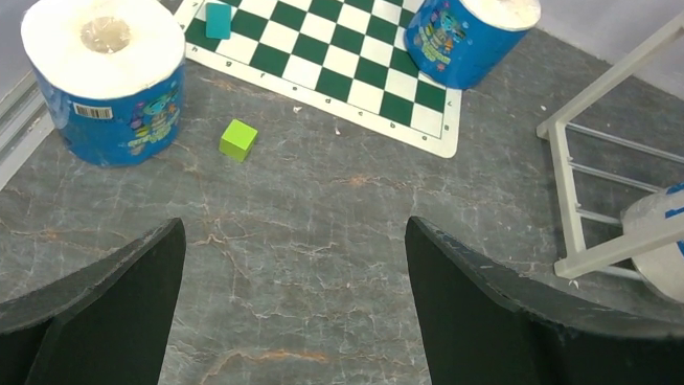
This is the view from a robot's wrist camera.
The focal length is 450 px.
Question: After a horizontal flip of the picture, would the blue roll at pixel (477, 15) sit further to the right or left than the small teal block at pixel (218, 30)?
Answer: Left.

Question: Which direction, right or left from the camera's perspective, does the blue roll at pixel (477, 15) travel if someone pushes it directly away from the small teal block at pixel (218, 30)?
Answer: Right.

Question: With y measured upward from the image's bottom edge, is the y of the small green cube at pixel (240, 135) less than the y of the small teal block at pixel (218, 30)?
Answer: Yes.

